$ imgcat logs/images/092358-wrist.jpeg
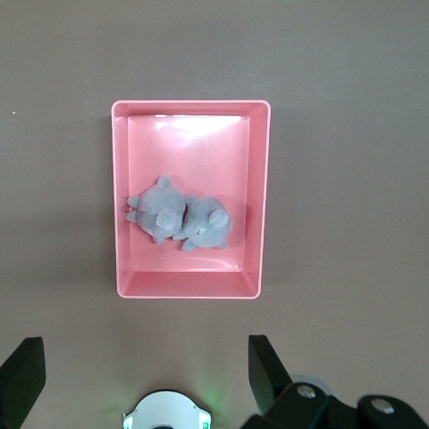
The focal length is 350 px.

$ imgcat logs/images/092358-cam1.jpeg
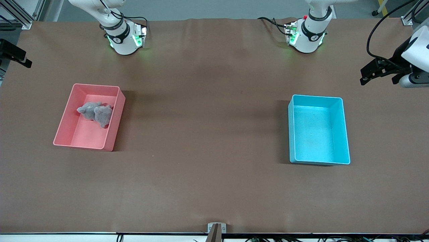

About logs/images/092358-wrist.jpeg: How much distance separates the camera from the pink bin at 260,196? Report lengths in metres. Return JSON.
{"estimate_m": 0.568}

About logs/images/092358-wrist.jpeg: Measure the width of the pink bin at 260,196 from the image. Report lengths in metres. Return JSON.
{"estimate_m": 0.248}

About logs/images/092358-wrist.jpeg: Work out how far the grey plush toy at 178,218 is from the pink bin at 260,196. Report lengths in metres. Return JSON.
{"estimate_m": 0.141}

